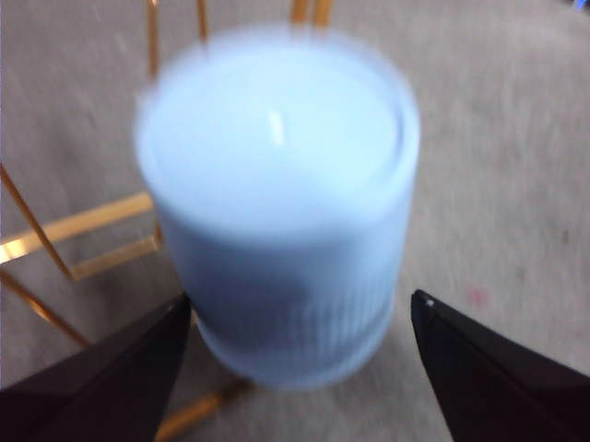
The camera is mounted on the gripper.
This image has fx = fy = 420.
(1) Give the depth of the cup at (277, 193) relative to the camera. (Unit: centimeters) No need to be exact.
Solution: Somewhere near 9 centimeters.
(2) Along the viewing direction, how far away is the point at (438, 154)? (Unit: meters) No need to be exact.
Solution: Somewhere near 0.32 meters.
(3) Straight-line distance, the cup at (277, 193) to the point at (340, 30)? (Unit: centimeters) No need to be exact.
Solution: It comes to 39 centimeters.
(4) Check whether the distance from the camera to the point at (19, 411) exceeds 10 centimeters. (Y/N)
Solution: N
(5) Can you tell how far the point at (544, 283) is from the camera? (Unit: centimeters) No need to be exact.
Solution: 26 centimeters.
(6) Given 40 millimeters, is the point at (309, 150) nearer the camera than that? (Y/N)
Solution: N
